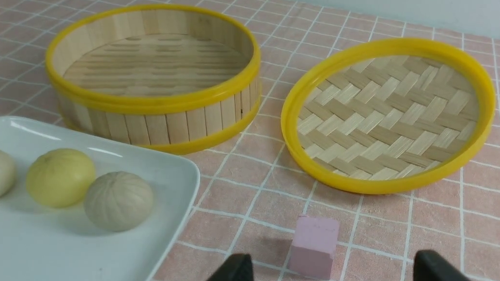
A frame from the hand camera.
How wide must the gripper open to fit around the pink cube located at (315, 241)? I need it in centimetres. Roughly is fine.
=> I'd say 3 centimetres.
